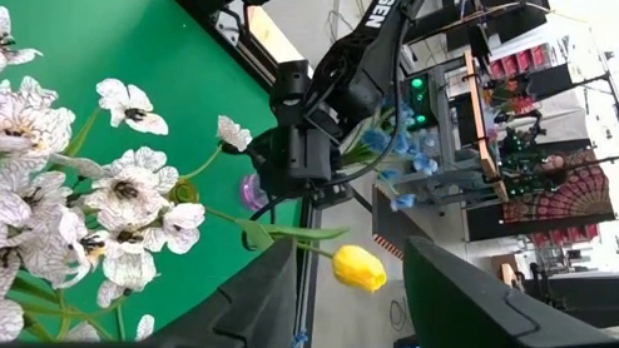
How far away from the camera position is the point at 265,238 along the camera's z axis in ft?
1.206

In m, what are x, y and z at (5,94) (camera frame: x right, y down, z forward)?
(-0.101, -0.027, 0.137)

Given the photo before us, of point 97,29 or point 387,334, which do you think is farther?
point 387,334

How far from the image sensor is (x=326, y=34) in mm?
3305

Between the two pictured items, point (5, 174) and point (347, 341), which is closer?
point (5, 174)

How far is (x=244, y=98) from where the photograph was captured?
77.0cm

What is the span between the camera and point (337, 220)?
268.4 centimetres

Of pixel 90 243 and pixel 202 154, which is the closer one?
pixel 90 243

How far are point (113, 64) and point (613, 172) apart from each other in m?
4.727

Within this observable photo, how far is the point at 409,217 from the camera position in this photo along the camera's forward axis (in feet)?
12.338

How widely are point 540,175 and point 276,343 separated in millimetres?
4462

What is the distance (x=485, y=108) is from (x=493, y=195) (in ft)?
2.877

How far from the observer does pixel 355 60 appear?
1.385 ft

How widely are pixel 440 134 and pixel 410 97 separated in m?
0.455

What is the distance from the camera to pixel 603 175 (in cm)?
399.1

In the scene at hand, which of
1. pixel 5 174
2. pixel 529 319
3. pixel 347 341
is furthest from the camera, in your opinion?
pixel 347 341

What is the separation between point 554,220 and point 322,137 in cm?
453.4

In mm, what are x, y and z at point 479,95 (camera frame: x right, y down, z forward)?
(1532, -706, 3645)

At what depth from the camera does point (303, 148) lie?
0.437 m

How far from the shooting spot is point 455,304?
7.7 centimetres

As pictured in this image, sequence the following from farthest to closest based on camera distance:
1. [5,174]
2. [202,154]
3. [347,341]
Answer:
[347,341] > [202,154] > [5,174]

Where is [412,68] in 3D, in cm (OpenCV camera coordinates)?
(114.3, -116.7, 449.2)

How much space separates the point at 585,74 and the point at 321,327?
3.977m
